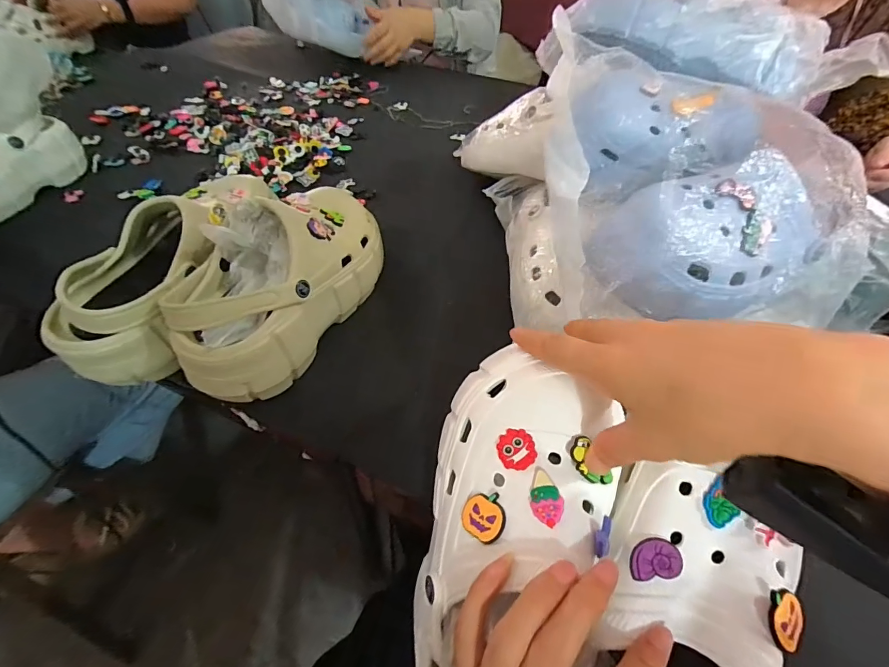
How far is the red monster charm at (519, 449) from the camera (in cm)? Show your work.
Edge pixels: (517, 429), (517, 470)
True size ≈ 2.5 cm
Apparent size = 470 - 429 = 41 px
Focal length ≈ 410 px
Distance from the camera = focal length * true size / apparent size = 410 * 2.5 / 41 = 25.0 cm
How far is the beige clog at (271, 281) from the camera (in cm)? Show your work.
Edge pixels: (351, 193), (190, 384)
True size ≈ 24.3 cm
Apparent size = sqrt((351 - 190)^2 + (384 - 193)^2) = 250 px
Distance from the camera = focal length * true size / apparent size = 410 * 24.3 / 250 = 39.9 cm
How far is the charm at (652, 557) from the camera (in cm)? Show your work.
Edge pixels: (629, 560), (683, 560)
True size ≈ 3.0 cm
Apparent size = 683 - 629 = 54 px
Distance from the camera = focal length * true size / apparent size = 410 * 3.0 / 54 = 22.8 cm
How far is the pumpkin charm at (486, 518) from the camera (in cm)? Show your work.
Edge pixels: (483, 493), (483, 544)
True size ≈ 3.0 cm
Apparent size = 544 - 493 = 51 px
Distance from the camera = focal length * true size / apparent size = 410 * 3.0 / 51 = 24.1 cm
